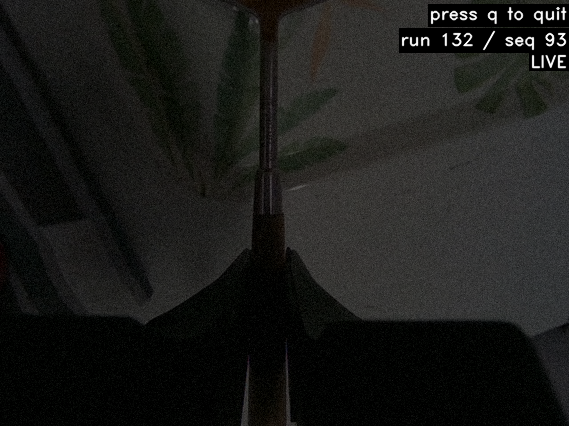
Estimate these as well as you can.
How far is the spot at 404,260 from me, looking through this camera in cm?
25.2 cm

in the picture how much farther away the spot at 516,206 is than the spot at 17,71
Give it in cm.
13.2 cm

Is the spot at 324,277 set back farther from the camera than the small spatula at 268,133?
yes

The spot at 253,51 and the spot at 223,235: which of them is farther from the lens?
the spot at 223,235

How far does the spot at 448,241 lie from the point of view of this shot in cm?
25.3 cm

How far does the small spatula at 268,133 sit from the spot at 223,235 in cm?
8.9 cm

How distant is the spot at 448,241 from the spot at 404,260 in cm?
3.5 cm

